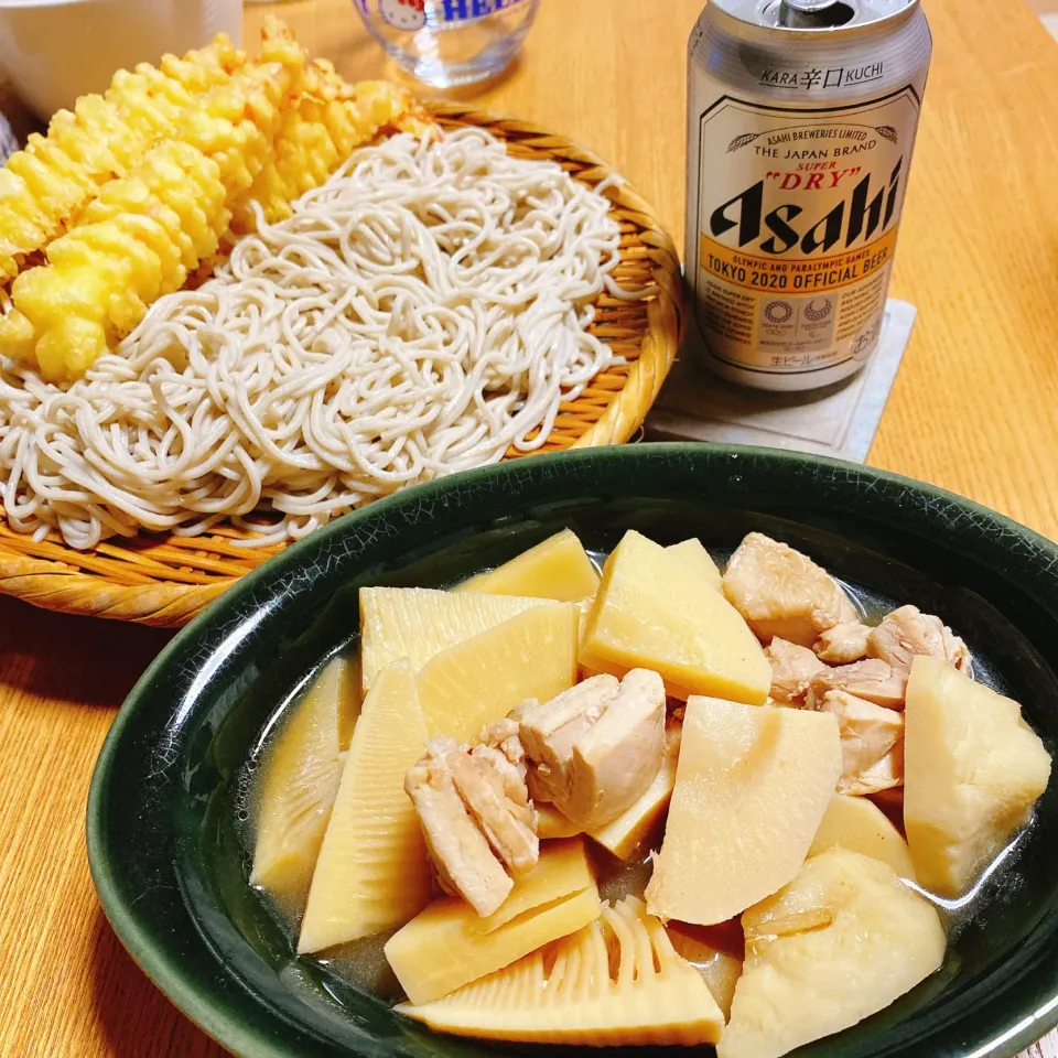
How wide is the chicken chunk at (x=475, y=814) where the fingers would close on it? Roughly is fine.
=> 3 cm.
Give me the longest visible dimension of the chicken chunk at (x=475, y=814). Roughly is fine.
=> 4 cm.
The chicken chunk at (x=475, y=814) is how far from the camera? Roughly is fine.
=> 37 cm.
